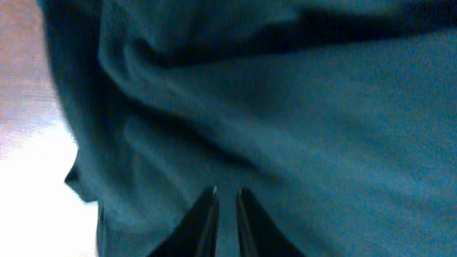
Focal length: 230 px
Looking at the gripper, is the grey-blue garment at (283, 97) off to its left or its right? right
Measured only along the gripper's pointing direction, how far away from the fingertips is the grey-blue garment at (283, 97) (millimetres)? 50 millimetres
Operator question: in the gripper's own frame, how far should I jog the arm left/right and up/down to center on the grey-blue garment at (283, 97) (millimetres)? right 31 millimetres and up 34 millimetres
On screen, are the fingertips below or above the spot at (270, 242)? above
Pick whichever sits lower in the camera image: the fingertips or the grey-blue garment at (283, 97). the fingertips
